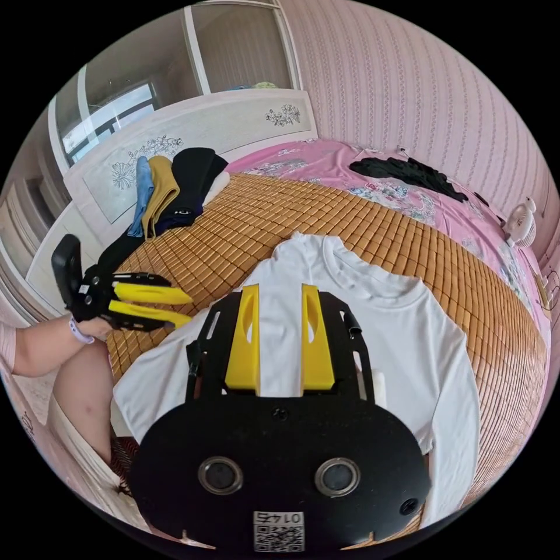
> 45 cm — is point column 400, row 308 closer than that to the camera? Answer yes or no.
yes
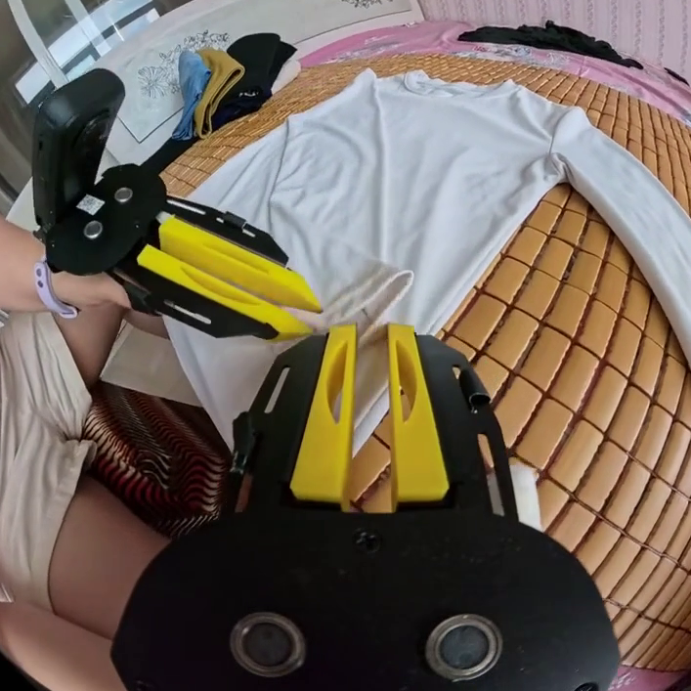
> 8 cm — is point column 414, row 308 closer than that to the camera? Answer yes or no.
no
